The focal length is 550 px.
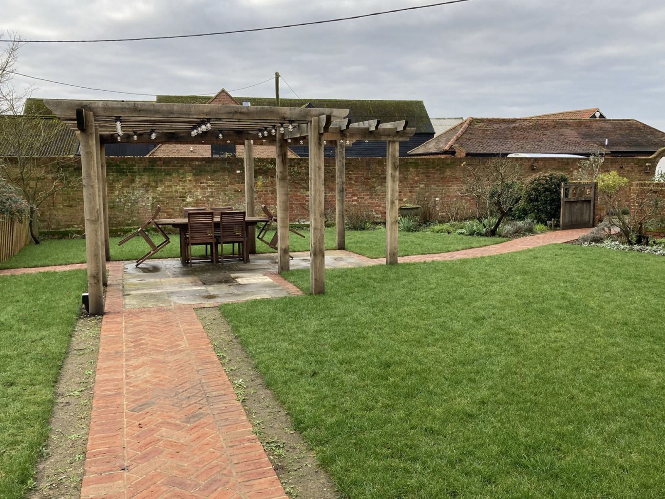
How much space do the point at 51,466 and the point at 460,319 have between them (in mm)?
4334

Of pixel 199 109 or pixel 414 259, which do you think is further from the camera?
pixel 414 259

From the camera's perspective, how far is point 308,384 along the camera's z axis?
451cm

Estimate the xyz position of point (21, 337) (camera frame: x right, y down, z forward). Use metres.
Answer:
(-3.24, 0.92, 5.77)

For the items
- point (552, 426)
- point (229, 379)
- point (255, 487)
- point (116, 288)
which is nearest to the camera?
point (255, 487)

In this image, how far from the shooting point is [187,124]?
9267 mm

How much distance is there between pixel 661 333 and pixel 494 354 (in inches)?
77.4

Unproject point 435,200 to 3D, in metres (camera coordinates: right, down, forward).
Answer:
(3.48, -1.65, 18.32)

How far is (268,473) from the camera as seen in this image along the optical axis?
327 cm

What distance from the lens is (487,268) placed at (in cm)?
927

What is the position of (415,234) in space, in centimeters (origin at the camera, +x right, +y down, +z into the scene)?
(229, -42, 1493)

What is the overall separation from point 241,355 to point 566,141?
26.1 m

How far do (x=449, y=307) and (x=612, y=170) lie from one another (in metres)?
16.0

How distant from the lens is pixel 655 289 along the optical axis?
7.50m

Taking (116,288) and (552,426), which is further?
(116,288)

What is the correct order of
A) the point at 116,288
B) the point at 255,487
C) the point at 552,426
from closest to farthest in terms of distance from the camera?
1. the point at 255,487
2. the point at 552,426
3. the point at 116,288

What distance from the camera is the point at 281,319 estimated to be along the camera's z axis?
6448mm

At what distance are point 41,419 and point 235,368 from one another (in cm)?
163

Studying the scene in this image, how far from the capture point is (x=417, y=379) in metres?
4.55

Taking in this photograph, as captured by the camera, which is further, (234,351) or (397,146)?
(397,146)

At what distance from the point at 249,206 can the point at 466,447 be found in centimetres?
920

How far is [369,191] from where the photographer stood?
18.0 m

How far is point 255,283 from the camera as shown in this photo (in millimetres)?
8685
